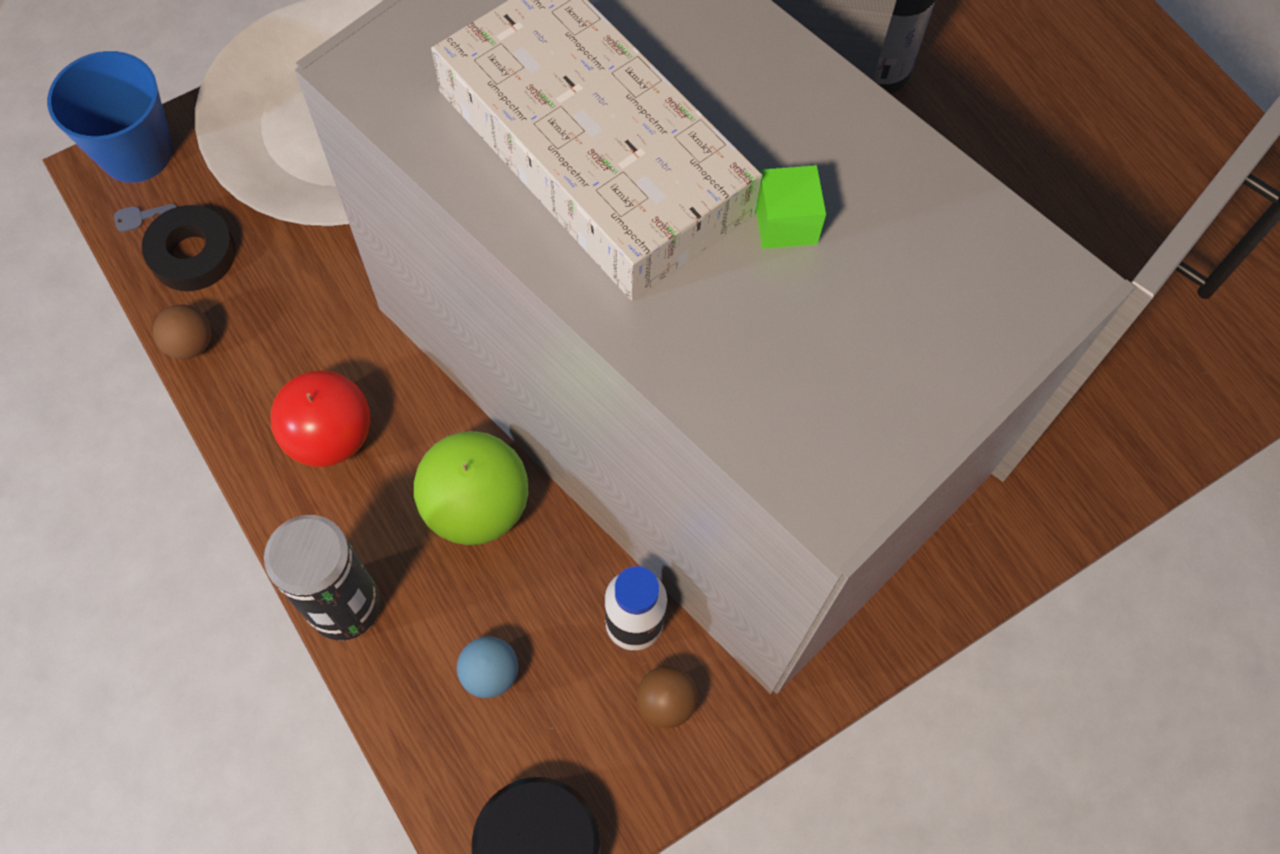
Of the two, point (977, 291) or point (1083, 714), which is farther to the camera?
point (1083, 714)

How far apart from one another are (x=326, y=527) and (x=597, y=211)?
291 mm

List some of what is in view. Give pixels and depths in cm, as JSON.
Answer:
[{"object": "cup", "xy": [111, 107], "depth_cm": 106.9}, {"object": "bottle", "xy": [635, 608], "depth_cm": 84.6}]

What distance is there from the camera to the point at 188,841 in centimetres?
158.4

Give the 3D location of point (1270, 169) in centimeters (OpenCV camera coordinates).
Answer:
(54.4, -22.2, 110.0)

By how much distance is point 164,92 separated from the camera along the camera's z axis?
6.622 ft

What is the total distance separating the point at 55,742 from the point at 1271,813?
1.551 m

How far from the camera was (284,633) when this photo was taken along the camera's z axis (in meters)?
1.688

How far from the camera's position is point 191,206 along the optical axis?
1042 mm

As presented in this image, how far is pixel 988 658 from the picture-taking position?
1.694 meters

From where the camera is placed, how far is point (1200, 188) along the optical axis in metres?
1.091

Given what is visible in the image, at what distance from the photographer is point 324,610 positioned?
2.769ft

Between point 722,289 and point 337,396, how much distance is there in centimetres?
35.5

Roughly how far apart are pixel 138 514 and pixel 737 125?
1282mm

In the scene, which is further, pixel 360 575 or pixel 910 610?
pixel 910 610

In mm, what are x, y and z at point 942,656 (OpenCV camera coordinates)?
(220, 167, 930)

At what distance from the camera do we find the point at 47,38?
2055 millimetres

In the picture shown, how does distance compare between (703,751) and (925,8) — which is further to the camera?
(925,8)
